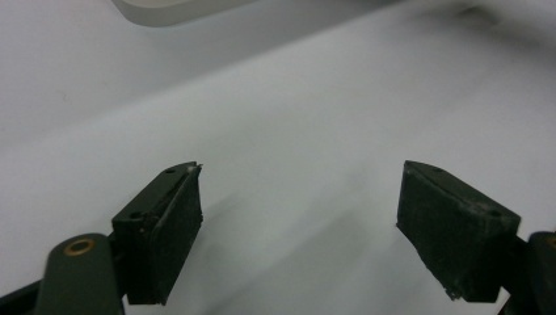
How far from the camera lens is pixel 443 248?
2.94 inches

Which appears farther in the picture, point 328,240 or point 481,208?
point 328,240

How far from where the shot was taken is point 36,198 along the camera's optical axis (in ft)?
0.351

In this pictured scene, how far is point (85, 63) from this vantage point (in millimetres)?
148

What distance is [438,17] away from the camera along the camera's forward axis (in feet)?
0.722

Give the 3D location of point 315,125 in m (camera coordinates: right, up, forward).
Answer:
(0.019, 0.016, 0.144)

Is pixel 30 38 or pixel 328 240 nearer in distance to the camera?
pixel 328 240

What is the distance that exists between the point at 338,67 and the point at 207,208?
11.4 cm

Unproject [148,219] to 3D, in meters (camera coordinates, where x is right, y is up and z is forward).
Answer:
(-0.027, -0.013, 0.060)

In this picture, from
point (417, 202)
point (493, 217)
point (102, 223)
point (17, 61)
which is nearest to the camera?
point (493, 217)

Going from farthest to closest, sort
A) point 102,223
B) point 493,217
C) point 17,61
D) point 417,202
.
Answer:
point 17,61
point 102,223
point 417,202
point 493,217

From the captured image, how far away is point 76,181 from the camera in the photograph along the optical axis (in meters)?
0.113

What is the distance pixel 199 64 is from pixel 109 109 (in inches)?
2.06

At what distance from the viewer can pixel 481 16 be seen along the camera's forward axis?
0.755 ft

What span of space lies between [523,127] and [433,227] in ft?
0.445

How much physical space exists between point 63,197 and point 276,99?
0.337 ft

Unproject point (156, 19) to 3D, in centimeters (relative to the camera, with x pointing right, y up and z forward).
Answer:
(-7.2, 8.2, 16.8)

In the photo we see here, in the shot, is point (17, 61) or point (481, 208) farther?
point (17, 61)

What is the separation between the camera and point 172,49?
0.163 m

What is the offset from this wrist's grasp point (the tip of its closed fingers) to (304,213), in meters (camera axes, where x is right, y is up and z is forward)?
(0.001, -0.015, 0.004)

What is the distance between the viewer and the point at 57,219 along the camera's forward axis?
10.4 centimetres

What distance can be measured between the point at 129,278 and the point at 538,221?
0.166 m

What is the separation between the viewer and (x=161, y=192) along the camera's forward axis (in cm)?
7.1

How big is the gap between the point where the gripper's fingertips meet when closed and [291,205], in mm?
14

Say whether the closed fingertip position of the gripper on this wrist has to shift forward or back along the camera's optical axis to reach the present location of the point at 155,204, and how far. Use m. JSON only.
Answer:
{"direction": "back", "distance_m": 0.048}

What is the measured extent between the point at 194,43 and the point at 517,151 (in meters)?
0.190

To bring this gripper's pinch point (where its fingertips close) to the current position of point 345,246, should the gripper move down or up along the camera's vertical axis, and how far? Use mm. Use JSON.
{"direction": "down", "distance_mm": 27}
